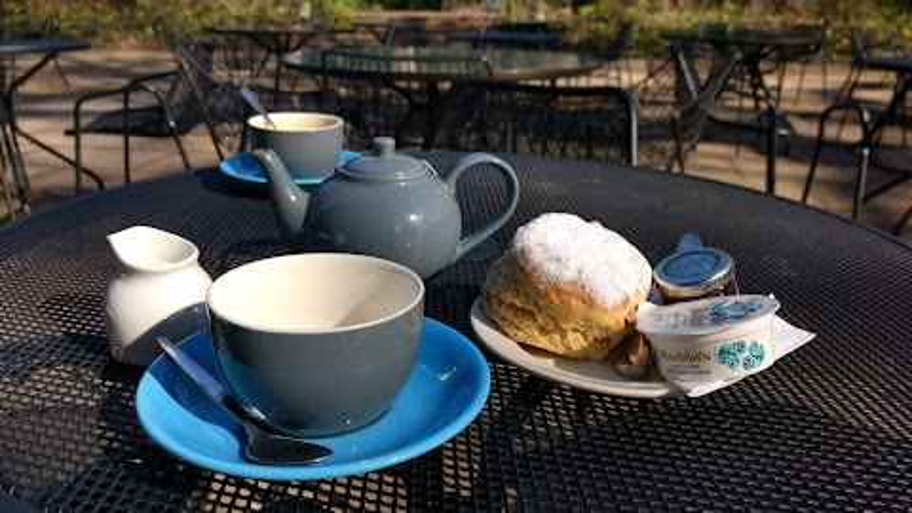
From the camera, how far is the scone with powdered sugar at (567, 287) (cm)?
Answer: The range from the camera to the scone with powdered sugar at (567, 287) is 61.1 centimeters.
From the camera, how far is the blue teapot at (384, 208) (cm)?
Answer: The range from the camera to the blue teapot at (384, 208) is 67.6 centimeters.
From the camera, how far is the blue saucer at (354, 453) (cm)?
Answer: The range from the camera to the blue saucer at (354, 453) is 52.7 centimeters.
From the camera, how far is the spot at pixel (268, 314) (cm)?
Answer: The range from the camera to the spot at pixel (268, 314) is 57.0 centimeters.
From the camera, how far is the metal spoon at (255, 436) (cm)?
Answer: The range from the camera to the metal spoon at (255, 436) is 52.9 centimeters.
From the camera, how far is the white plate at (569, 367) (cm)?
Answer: The range from the camera to the white plate at (569, 367) is 60.2 centimeters.
